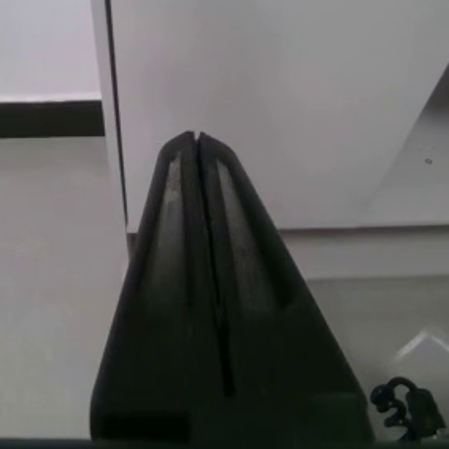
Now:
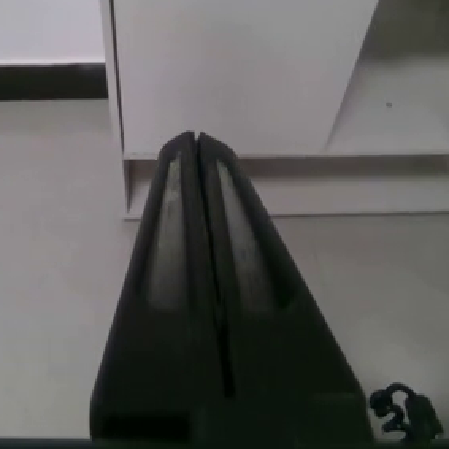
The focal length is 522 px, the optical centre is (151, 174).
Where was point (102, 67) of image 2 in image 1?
[98, 101]
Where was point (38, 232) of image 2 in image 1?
[29, 300]
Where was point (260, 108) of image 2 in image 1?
[287, 183]
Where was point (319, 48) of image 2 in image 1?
[362, 122]
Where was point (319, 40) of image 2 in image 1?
[363, 114]
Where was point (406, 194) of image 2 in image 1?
[444, 254]
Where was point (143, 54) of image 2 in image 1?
[148, 130]
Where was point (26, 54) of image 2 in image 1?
[15, 91]
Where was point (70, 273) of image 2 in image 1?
[64, 351]
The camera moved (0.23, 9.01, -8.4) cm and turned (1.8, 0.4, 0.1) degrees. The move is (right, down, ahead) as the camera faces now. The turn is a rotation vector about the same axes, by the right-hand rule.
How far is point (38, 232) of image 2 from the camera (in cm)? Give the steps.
Same point in image 1: (29, 300)
Lens distortion: small
Corrected for the turn = (29, 300) rotated by (-1.8, -0.4, -0.1) degrees = (24, 318)
Disparity in y = 318 - 232 = 86 px
Pixels from centre = 318 - 174 = 144 px
Depth = (focal length * move down - pixels from centre * move ahead) / disparity = (522 * 9.01 - 144 * (-8.4)) / 86 = (4703.22 - (-1209.6)) / 86 = 5912.82 / 86 = 68.8 cm
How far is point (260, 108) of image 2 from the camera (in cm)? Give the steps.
Same point in image 1: (287, 183)
Lens distortion: small
Corrected for the turn = (287, 183) rotated by (-1.8, -0.4, -0.1) degrees = (283, 199)
Disparity in y = 199 - 108 = 91 px
Pixels from centre = 199 - 174 = 25 px
Depth = (focal length * move down - pixels from centre * move ahead) / disparity = (522 * 9.01 - 25 * (-8.4)) / 91 = (4703.22 - (-210)) / 91 = 4913.22 / 91 = 54.0 cm
